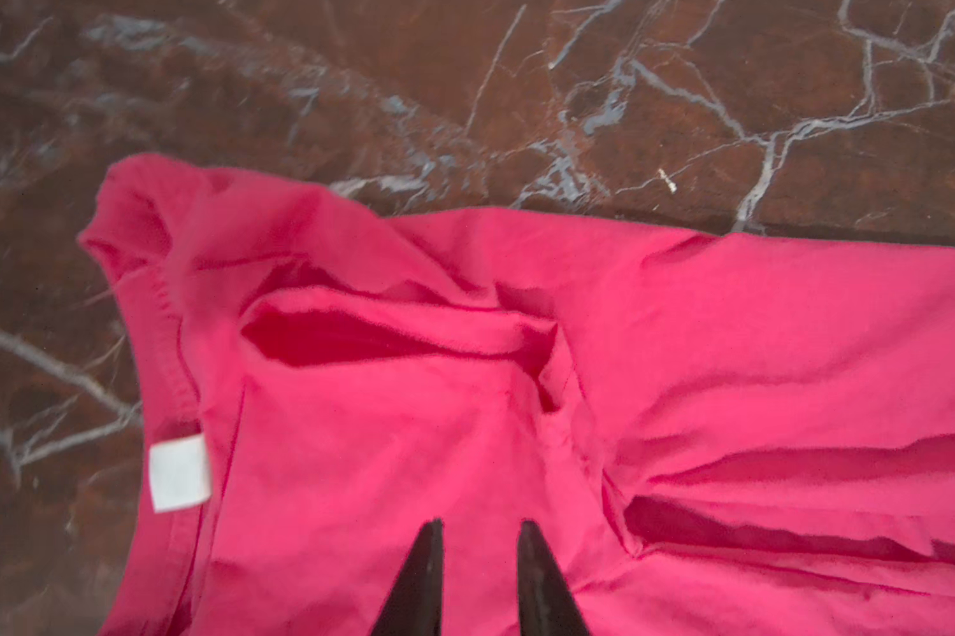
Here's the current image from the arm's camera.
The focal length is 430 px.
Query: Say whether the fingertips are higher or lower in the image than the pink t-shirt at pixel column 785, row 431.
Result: The fingertips are lower in the image.
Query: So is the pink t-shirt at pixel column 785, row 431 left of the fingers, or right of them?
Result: Looks like right.
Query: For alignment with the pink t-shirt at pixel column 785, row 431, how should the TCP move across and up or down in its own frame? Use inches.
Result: It's 6 in right and 2 in down in the gripper's frame.
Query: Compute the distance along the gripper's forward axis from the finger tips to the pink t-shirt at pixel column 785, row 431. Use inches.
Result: 4 in from the fingertips.
